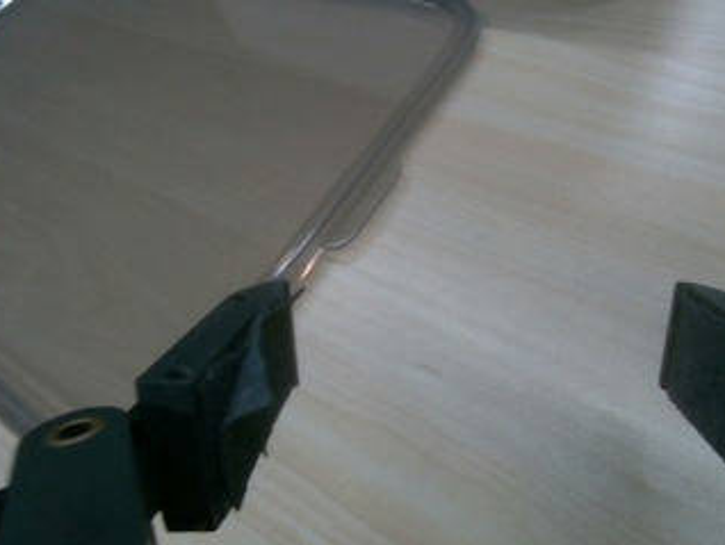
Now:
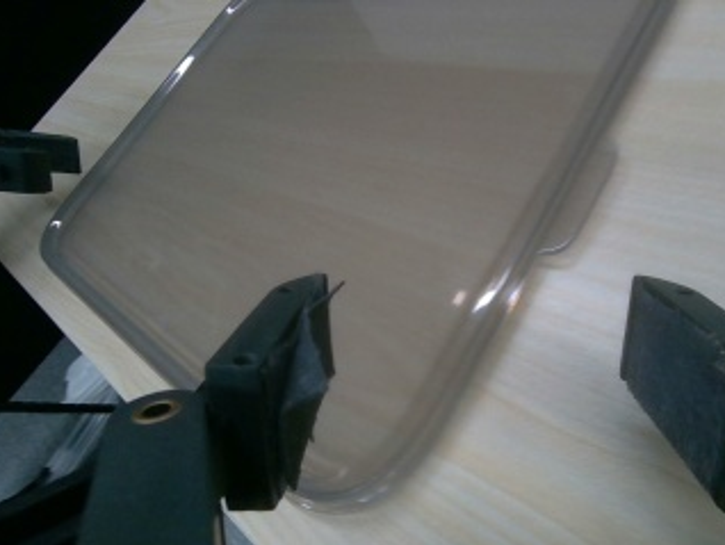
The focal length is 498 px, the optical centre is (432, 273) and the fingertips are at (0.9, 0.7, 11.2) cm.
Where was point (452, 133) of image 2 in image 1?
[265, 132]
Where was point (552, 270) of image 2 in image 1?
[332, 263]
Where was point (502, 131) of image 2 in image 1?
[310, 138]
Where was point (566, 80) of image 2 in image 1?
[373, 103]
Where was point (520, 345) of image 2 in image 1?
[299, 326]
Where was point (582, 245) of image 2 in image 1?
[361, 244]
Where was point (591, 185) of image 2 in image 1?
[376, 195]
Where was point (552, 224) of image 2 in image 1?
[341, 223]
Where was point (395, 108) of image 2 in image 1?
[217, 101]
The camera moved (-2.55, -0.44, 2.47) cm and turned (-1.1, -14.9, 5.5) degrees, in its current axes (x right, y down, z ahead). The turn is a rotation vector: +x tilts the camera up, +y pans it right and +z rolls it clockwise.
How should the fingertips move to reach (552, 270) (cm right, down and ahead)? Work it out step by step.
In image 1: (332, 263)
Lens distortion: small
With the camera's turn undone = (332, 263) rotated by (1.1, 14.9, -5.5) degrees = (462, 257)
Disparity in x = 462 − 552 = -90 px
Pixels from centre = 462 − 432 = 30 px
Depth = (focal length × move right − pixels from centre × move ahead) ÷ disparity = (498 × (-2.55) − 30 × 2.47) ÷ (-90) = (-1269.9 − 74.1) ÷ (-90) = -1344 ÷ (-90) = 14.9 cm
Right of the camera = (x − centre x) × depth ÷ focal length = (552 − 432) × 14.9 ÷ 498 = 3.6 cm
Down from the camera = (y − centre y) × depth ÷ focal length = (270 − 273) × 14.9 ÷ 498 = -0.1 cm
Offset = (right, down, depth) − fingertips = (3.6, -0.1, 14.9) − (0.9, 0.7, 11.2) = (2.7, -0.8, 3.7) cm
Between the fingers? no
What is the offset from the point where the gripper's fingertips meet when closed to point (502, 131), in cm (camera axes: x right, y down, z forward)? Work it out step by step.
In image 1: (310, 138)
Lens distortion: small
With the camera's turn undone = (310, 138) rotated by (1.1, 14.9, -5.5) degrees = (429, 138)
Disparity in x = 429 − 502 = -73 px
Pixels from centre = 429 − 432 = -3 px
Depth = (focal length × move right − pixels from centre × move ahead) ÷ disparity = (498 × (-2.55) − (-3) × 2.47) ÷ (-73) = (-1269.9 − (-7.41)) ÷ (-73) = -1262.49 ÷ (-73) = 17.3 cm
Right of the camera = (x − centre x) × depth ÷ focal length = (502 − 432) × 17.3 ÷ 498 = 2.4 cm
Down from the camera = (y − centre y) × depth ÷ focal length = (131 − 273) × 17.3 ÷ 498 = -4.9 cm
Offset = (right, down, depth) − fingertips = (2.4, -4.9, 17.3) − (0.9, 0.7, 11.2) = (1.5, -5.6, 6.1) cm
Between the fingers? no
